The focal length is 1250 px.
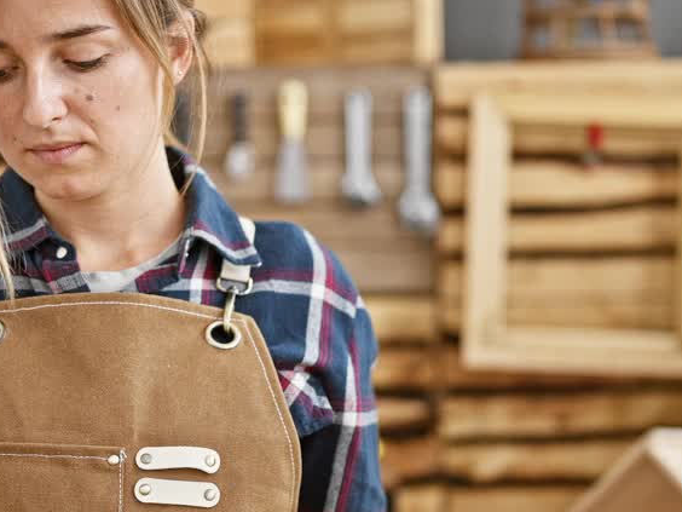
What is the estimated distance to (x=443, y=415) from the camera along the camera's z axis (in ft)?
12.5

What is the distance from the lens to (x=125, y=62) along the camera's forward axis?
1288 millimetres

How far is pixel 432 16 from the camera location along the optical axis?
12.2 feet

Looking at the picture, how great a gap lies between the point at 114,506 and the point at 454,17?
3061mm

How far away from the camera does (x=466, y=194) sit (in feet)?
12.4

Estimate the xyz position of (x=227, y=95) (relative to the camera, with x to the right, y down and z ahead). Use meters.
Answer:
(-0.34, -0.48, 3.75)

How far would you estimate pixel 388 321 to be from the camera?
380cm

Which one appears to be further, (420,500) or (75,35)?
(420,500)

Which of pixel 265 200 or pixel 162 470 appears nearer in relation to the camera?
pixel 162 470

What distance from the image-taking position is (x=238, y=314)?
1362mm

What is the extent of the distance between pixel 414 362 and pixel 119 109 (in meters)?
2.60

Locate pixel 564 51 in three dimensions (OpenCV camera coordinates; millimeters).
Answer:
(643, -590, 3658)

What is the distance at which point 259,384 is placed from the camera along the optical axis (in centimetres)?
134

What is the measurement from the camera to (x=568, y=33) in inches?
151

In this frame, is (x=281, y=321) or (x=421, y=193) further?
(x=421, y=193)

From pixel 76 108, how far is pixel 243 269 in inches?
10.0

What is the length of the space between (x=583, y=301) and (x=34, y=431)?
2682mm

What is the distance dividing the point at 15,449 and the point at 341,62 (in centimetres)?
270

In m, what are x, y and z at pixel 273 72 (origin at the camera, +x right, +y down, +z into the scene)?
(-0.20, -0.55, 3.74)

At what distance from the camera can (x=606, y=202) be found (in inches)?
148

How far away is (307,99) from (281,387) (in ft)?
8.14
